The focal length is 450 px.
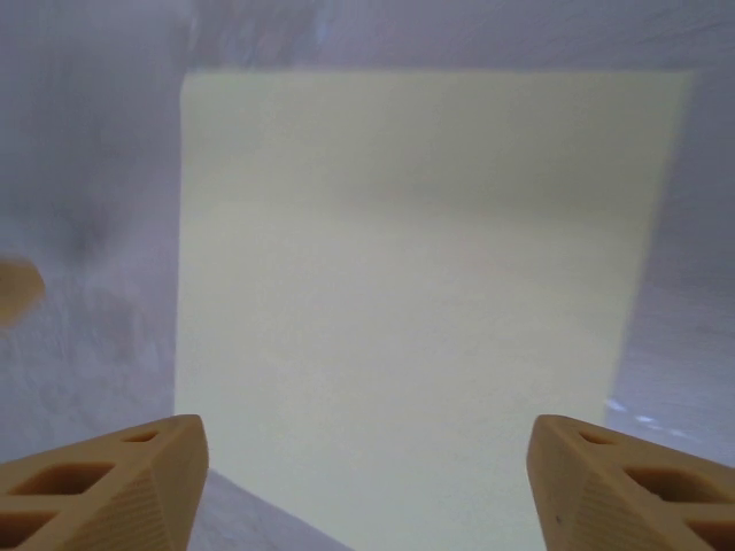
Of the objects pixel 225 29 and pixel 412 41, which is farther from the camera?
pixel 225 29

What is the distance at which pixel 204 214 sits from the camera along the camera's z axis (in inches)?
8.45

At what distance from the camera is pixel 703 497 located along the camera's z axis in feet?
0.215

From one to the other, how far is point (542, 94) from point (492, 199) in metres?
0.034

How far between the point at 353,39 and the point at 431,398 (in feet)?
0.446

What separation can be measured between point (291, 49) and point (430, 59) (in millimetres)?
60

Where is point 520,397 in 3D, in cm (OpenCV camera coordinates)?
(5.3, 4.2, 15.2)

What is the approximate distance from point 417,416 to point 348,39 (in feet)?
0.470

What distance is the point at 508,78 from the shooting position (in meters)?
0.141

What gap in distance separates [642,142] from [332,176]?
104 millimetres

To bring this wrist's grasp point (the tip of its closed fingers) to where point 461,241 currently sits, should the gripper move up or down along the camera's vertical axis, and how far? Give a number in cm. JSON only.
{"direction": "up", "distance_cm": 4.5}

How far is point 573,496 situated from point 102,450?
0.079m

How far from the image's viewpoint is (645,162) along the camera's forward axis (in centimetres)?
12.6

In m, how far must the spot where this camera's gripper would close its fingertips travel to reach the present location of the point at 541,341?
0.078

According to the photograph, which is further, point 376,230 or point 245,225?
point 245,225

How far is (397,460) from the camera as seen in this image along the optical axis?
179mm

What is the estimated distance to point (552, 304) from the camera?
143mm

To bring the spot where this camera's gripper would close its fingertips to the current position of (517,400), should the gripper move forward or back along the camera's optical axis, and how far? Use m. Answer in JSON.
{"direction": "forward", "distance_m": 0.059}

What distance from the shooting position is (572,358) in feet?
0.466

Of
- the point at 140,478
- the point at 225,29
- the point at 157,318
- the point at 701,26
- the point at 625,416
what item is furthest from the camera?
the point at 157,318

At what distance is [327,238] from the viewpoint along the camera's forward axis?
182 mm

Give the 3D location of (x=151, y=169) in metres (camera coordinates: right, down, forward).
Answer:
(-0.109, -0.053, 0.230)

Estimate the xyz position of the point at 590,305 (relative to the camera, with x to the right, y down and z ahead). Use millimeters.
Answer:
(69, 10, 138)

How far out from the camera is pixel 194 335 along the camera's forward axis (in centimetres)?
23.0

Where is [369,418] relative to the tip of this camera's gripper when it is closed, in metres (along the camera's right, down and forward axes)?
(0.001, 0.025, 0.089)

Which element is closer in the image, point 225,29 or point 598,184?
point 598,184

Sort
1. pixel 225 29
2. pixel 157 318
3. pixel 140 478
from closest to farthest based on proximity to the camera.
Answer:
pixel 140 478
pixel 225 29
pixel 157 318
